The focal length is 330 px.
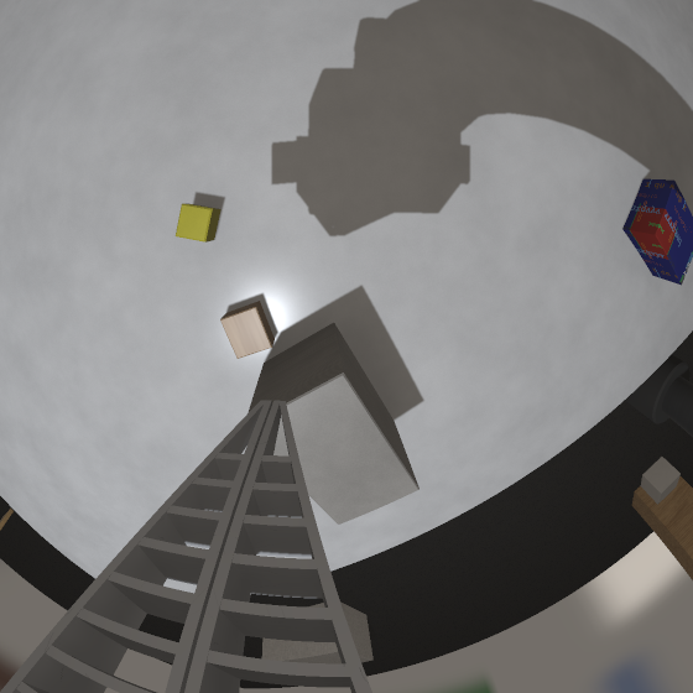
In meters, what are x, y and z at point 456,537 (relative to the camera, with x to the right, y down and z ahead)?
(0.587, 1.025, 1.510)

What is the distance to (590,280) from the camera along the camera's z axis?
0.748 feet

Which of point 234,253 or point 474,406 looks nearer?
point 234,253

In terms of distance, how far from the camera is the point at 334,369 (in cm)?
15.9

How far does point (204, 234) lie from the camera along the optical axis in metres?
0.17

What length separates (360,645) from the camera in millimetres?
1498

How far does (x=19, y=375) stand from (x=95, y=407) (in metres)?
0.10

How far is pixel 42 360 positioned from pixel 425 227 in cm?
33.6

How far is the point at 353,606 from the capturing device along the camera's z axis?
174.4cm

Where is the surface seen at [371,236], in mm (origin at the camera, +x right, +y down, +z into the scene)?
(16, -70, 204)

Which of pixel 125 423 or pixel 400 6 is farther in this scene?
pixel 125 423

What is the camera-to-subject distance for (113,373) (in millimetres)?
220

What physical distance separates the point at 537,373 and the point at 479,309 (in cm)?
8.9

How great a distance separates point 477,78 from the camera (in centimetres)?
16.5

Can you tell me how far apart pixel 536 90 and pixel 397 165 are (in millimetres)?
135

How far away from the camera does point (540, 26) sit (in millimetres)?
143

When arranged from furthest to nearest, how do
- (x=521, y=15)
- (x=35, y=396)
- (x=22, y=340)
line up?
(x=35, y=396), (x=22, y=340), (x=521, y=15)
